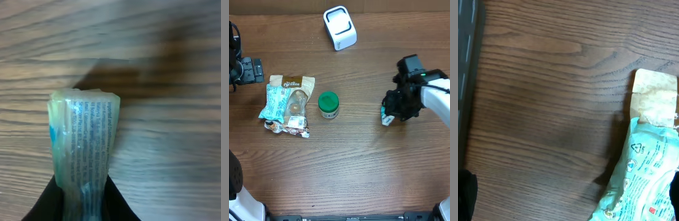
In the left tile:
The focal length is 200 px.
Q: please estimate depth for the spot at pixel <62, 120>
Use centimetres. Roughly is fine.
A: About 7 centimetres from the camera.
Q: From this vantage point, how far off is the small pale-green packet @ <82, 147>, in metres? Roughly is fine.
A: Its depth is about 0.07 metres.
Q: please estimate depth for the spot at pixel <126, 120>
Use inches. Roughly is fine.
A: It's roughly 5 inches from the lens.
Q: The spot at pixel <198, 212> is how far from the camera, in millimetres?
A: 141 millimetres from the camera.
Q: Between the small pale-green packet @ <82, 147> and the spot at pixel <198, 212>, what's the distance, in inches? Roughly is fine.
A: Around 4 inches.
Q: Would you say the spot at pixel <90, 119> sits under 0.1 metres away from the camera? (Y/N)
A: Y.
